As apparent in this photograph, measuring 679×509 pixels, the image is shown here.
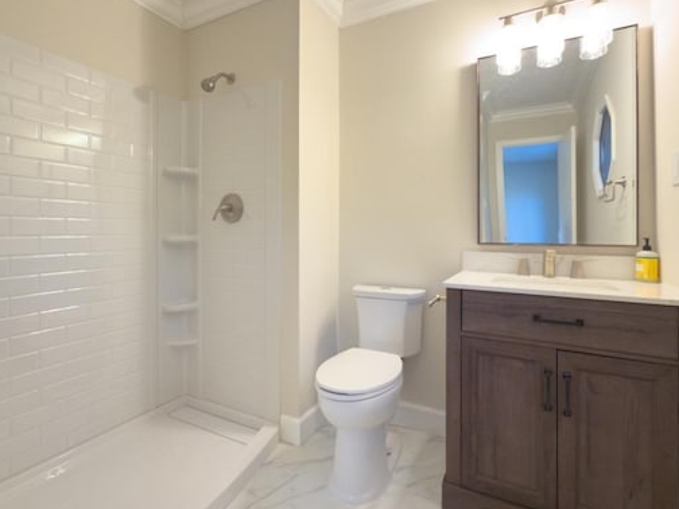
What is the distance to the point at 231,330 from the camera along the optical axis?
6.91 feet

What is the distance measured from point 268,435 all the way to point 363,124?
5.69 feet

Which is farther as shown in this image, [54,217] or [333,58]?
[333,58]

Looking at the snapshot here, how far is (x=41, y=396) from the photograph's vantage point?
1629 mm

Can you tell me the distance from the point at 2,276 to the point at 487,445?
1982 millimetres

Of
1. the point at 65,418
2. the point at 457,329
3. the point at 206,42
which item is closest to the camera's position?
the point at 457,329

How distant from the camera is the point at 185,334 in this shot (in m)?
2.22

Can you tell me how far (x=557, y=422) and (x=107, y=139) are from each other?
228cm

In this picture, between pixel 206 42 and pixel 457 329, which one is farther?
pixel 206 42

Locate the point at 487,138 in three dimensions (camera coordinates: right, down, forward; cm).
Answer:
(74, -59, 180)

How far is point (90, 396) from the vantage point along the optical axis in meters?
1.82

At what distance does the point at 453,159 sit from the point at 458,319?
2.92 feet

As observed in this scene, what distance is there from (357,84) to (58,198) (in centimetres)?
163

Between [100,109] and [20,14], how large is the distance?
441 mm

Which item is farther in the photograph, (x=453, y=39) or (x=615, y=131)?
(x=453, y=39)

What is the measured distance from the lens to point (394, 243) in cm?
206

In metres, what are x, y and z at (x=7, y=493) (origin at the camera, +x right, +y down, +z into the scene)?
(-1.30, 0.93, 1.50)

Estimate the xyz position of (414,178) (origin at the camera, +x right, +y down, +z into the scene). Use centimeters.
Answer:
(41, -42, 198)

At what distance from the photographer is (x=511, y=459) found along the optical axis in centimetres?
136

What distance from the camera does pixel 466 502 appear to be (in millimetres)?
1436

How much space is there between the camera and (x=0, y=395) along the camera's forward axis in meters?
1.50

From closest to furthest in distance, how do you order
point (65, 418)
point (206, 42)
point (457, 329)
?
point (457, 329)
point (65, 418)
point (206, 42)

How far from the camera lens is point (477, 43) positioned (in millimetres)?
1791
